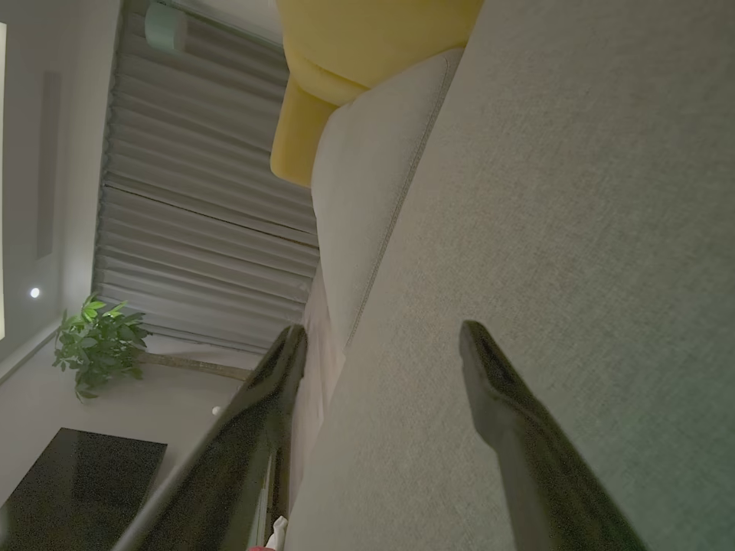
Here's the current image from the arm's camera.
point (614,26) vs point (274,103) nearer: point (614,26)
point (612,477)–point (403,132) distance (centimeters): 57.4
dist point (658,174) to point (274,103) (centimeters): 381.0
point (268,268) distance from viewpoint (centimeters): 400.1
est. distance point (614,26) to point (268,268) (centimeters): 399.7
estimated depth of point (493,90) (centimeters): 27.0
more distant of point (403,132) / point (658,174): point (403,132)
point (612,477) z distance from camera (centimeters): 12.0
